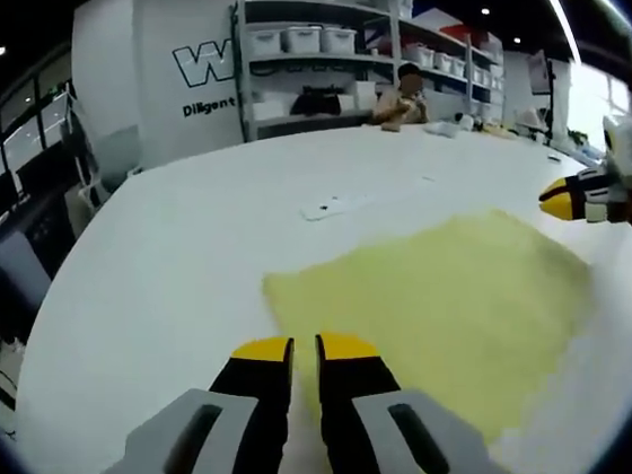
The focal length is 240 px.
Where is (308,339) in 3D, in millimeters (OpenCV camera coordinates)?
(-5, 75, 165)

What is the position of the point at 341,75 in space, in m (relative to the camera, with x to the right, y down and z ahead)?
(0.309, -1.865, 2.305)

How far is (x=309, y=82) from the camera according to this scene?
2.216 m

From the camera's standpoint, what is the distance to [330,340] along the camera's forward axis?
0.334 ft

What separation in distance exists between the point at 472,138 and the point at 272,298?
1.070 meters

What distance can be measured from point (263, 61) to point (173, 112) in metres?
0.996

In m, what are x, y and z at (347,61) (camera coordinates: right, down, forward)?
(0.327, -1.750, 1.918)

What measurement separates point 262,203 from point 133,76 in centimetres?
213.8

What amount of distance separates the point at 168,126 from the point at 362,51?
2336mm

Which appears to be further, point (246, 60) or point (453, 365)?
point (246, 60)

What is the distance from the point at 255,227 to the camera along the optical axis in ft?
1.003

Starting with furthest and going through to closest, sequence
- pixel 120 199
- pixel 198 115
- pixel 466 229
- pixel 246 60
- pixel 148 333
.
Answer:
pixel 198 115
pixel 246 60
pixel 120 199
pixel 466 229
pixel 148 333

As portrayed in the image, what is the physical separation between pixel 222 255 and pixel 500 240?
341 mm

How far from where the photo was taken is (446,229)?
10.50 inches

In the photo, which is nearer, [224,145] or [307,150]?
[307,150]

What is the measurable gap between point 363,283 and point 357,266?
2.3cm

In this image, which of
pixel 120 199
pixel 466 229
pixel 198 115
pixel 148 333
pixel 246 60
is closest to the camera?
pixel 148 333

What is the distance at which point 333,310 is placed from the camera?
0.186 meters

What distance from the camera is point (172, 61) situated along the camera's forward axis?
1496 mm

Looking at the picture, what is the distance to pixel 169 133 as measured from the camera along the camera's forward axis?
6.053 feet

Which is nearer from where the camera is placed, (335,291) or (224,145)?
(335,291)

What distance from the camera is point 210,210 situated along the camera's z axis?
35.6cm

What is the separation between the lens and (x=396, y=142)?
67.0cm
